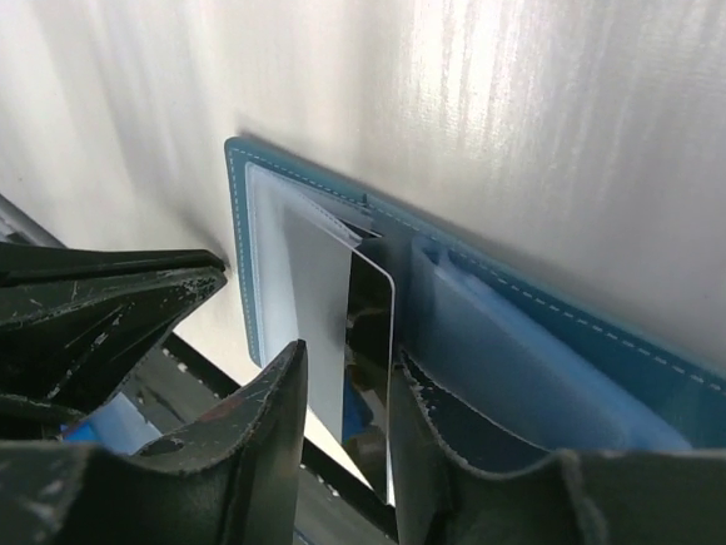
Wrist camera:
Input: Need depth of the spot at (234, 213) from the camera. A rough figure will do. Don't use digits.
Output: Eighteen centimetres.
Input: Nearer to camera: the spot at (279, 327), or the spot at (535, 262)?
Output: The spot at (535, 262).
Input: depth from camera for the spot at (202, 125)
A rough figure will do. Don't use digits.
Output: Seventeen centimetres.
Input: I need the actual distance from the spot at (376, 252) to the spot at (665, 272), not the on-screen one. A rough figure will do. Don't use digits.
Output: Six centimetres.
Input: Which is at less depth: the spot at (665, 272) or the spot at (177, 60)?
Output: The spot at (665, 272).
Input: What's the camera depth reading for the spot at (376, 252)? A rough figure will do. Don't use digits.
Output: Thirteen centimetres.
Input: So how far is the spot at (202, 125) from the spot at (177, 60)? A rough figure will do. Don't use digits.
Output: Two centimetres.
